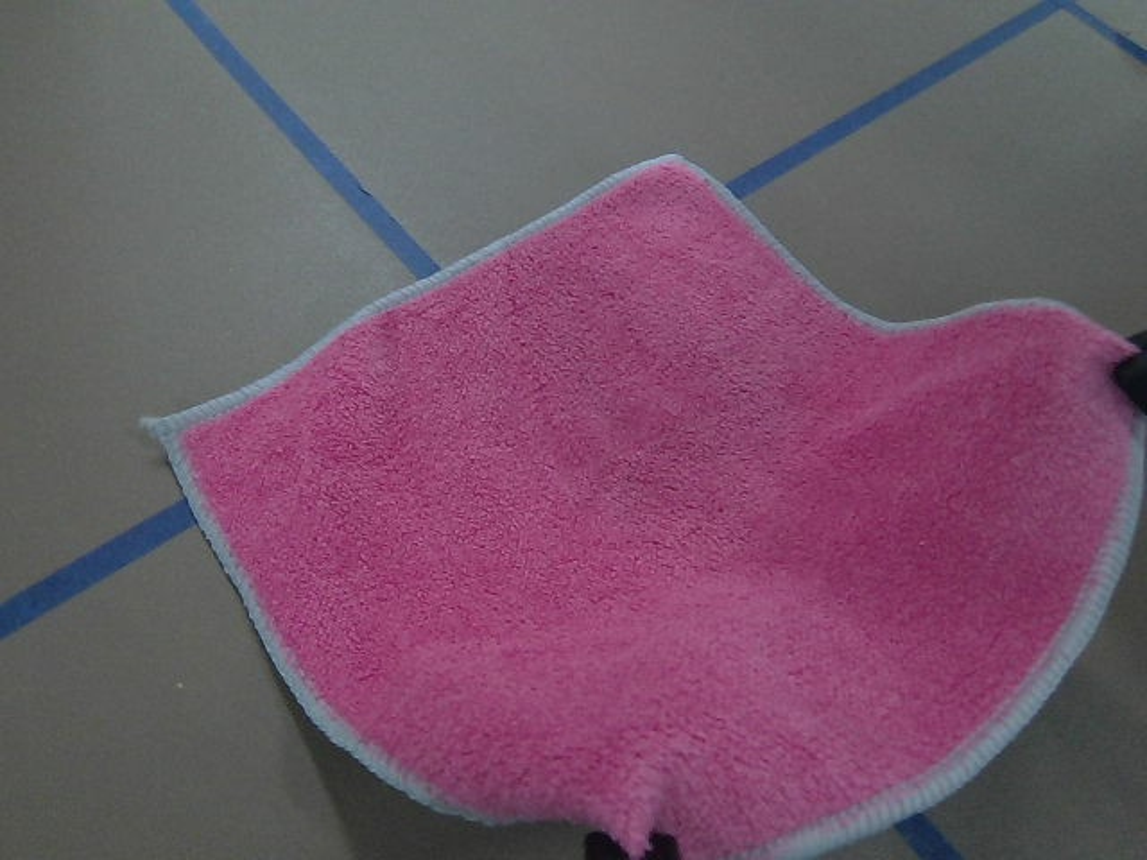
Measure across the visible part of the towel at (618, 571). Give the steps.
True span ≈ 22.9 cm
Opposite edges: (323, 727), (1090, 322)
Span in the image = √((1090 - 323)² + (727 - 322)²) = 867 px
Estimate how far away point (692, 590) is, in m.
0.25
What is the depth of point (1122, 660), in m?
0.27
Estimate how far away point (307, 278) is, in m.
0.31
